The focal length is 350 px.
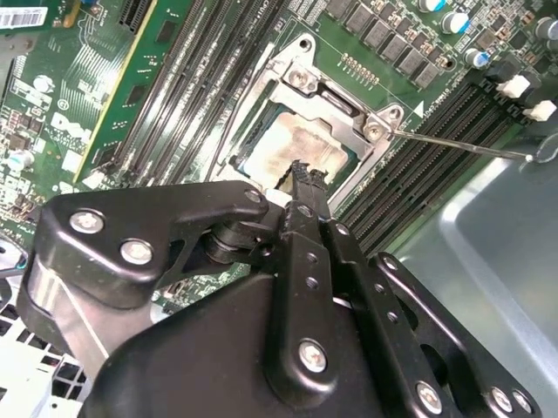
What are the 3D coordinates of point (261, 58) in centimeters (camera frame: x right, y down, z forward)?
(-0.7, -6.8, 15.8)

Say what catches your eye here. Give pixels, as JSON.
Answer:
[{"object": "thin wire locking lever", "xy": [462, 145]}]

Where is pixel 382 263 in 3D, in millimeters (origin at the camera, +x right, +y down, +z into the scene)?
(35, 19, 117)

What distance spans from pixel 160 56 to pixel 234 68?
3.3cm

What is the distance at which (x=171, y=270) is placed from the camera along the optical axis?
93mm

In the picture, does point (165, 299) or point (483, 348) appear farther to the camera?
point (165, 299)

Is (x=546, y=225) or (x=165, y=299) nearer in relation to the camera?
(x=546, y=225)

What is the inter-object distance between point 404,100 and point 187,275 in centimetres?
13.4

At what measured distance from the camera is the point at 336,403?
0.205 ft

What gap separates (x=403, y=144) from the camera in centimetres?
18.1

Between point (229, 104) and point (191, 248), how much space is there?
9.4cm

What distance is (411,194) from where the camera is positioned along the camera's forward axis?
19.3cm

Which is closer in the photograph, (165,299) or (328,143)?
(328,143)

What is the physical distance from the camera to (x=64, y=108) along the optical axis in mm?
168

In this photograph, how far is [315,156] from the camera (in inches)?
6.93

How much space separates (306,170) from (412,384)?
0.359 feet

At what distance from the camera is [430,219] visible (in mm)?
205

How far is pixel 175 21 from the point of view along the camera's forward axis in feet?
0.453
